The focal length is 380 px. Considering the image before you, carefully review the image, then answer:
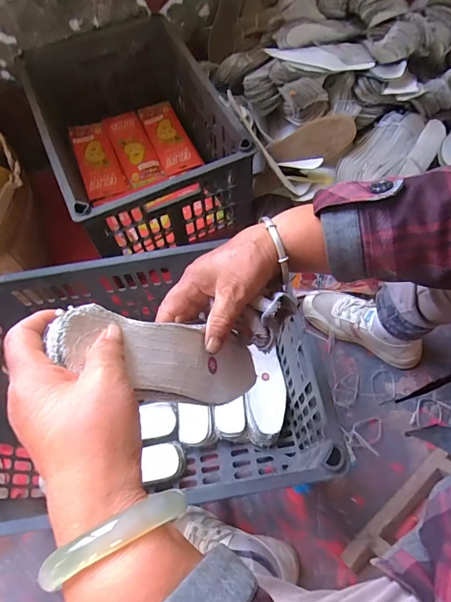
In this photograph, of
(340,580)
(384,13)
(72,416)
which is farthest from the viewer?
(384,13)

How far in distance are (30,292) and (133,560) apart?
538 millimetres

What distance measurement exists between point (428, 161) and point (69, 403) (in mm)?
804

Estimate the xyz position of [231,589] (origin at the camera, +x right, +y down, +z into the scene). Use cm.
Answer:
(0.3, 13.9, 18.4)

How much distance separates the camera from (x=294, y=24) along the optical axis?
756 millimetres

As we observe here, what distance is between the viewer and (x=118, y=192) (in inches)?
35.10

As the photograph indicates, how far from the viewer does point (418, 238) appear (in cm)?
30.5

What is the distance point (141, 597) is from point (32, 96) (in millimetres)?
886

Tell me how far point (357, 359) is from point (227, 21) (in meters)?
0.961

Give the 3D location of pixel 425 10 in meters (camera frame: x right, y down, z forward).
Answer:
(0.375, -0.545, 0.715)

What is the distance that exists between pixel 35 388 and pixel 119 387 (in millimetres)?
44

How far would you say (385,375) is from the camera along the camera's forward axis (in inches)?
29.80

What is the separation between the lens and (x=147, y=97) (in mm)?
1024

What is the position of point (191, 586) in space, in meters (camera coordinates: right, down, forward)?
(-0.015, 0.130, 0.174)

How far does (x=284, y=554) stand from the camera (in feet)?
1.953

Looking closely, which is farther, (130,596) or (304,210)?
(304,210)

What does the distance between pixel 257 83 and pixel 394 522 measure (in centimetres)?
85.4

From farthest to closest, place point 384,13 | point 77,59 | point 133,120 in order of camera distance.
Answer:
point 133,120 → point 77,59 → point 384,13

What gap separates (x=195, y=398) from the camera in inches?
12.14

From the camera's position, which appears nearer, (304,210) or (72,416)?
(72,416)

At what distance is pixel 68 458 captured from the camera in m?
0.183

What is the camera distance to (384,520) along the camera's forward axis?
62.2 centimetres

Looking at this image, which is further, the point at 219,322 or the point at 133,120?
the point at 133,120
